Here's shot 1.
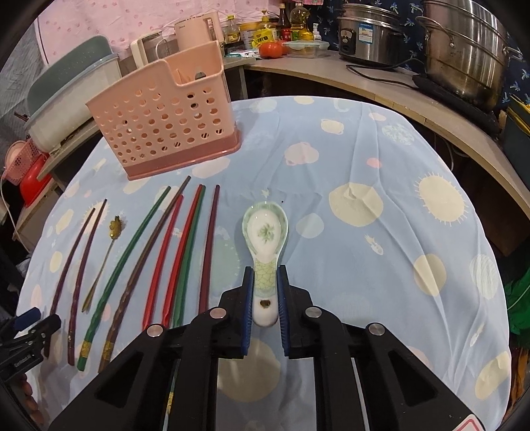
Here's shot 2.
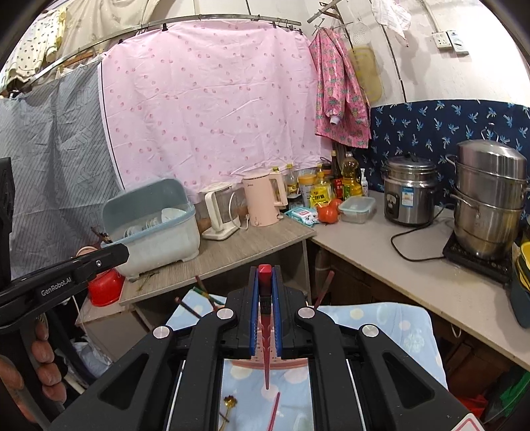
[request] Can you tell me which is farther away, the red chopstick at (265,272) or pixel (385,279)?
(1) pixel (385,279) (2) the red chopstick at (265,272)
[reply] 1
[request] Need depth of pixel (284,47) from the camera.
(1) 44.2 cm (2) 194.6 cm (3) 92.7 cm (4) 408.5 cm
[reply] 3
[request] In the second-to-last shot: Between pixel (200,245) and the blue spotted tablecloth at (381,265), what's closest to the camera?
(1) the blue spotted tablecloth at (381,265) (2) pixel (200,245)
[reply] 1
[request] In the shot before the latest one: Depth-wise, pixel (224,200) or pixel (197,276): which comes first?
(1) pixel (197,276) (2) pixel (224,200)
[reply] 1
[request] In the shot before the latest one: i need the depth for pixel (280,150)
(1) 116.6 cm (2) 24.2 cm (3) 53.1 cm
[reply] 2
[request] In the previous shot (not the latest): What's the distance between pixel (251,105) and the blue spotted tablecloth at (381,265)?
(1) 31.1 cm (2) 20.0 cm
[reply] 1
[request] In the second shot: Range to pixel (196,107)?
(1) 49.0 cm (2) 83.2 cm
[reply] 2
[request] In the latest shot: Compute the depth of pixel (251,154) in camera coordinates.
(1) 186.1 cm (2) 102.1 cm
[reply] 2
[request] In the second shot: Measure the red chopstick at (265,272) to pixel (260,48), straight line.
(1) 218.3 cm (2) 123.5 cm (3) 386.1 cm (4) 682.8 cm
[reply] 2
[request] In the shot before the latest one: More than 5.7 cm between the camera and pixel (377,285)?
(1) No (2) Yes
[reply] 2
